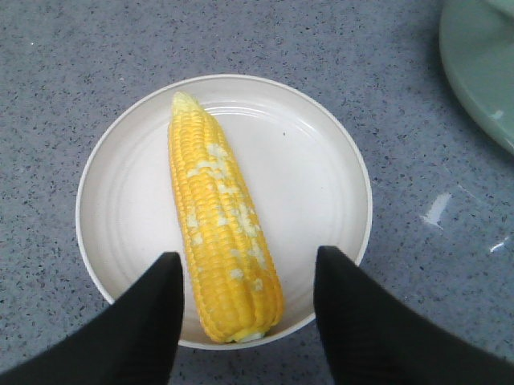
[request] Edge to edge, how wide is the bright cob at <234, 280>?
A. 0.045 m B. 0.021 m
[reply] A. 0.045 m
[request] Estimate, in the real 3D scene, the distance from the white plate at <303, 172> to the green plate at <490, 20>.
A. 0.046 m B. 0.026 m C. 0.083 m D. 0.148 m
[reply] D. 0.148 m
